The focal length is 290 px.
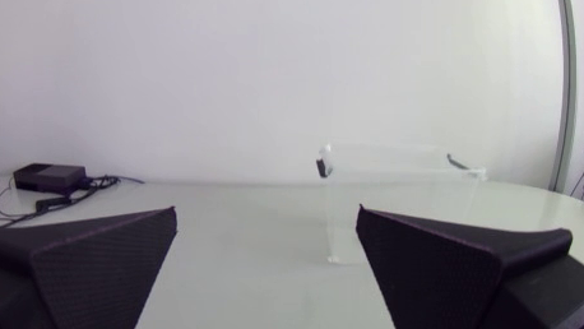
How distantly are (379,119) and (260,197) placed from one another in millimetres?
418

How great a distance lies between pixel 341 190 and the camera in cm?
42.0

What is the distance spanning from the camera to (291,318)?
34.8cm

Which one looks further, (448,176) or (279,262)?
(279,262)

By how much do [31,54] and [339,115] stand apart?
41.53 inches

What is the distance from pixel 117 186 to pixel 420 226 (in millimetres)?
864

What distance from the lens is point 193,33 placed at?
0.701 meters

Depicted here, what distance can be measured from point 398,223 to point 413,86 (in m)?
0.860

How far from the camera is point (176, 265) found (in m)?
0.435

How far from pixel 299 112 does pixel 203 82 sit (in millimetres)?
281

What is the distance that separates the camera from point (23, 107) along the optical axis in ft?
2.185

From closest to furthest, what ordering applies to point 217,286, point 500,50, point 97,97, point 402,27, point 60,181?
point 217,286 < point 60,181 < point 97,97 < point 402,27 < point 500,50

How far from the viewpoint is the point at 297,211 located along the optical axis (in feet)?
2.249

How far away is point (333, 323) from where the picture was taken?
33.9 cm

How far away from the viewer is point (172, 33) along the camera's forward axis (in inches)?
27.28

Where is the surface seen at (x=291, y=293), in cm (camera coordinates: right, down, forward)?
(0.2, 19.2, 39.9)

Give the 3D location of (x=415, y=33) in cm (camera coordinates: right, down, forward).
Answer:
(39.3, -39.6, 77.8)

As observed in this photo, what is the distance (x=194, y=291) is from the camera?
0.380m

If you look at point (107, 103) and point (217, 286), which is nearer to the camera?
point (217, 286)

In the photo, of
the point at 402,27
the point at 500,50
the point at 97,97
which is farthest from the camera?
the point at 500,50

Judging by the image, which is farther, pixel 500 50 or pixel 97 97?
pixel 500 50

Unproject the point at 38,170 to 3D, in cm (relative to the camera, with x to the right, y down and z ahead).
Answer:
(-76.5, 3.8, 63.2)

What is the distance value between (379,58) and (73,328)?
0.878 metres
